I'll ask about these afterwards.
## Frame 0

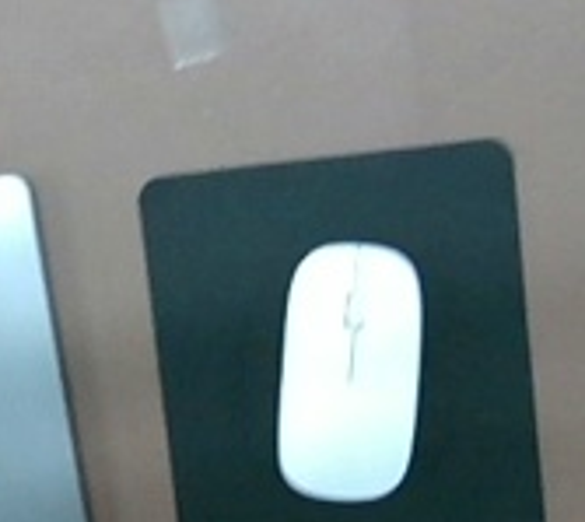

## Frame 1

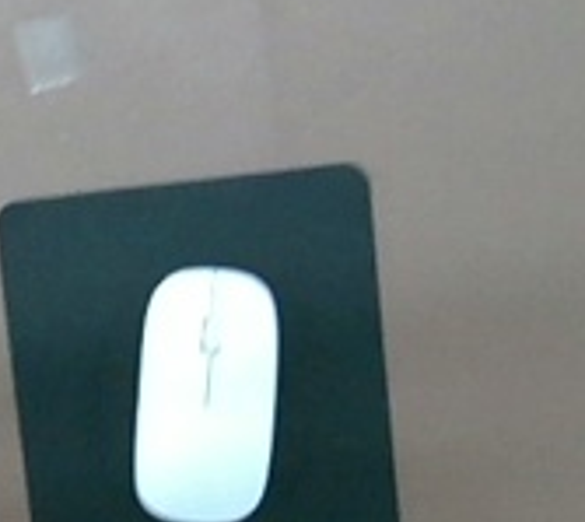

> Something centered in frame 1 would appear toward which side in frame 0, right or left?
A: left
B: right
B
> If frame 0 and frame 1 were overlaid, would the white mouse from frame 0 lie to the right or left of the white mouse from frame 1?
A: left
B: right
B
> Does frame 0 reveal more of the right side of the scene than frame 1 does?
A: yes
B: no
B
